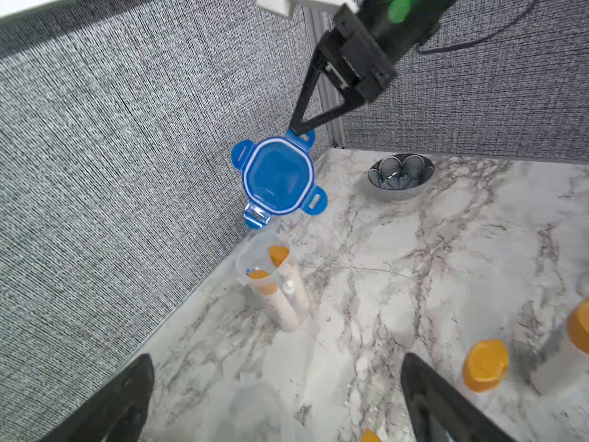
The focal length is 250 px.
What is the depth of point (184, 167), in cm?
49.0
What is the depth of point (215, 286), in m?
0.495
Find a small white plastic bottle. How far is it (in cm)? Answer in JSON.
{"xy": [485, 365], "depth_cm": 19.1}
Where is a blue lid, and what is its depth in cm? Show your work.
Position in the image: (274, 163)
Opposite edges: (243, 186), (313, 170)
Span in pixels = √((313 − 243)² + (186 − 170)²) = 72 px
True span ≈ 8.0 cm
Depth = focal length × true span ÷ span in pixels = 250 × 8.0 ÷ 72 = 27.8 cm
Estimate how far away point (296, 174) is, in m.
0.277
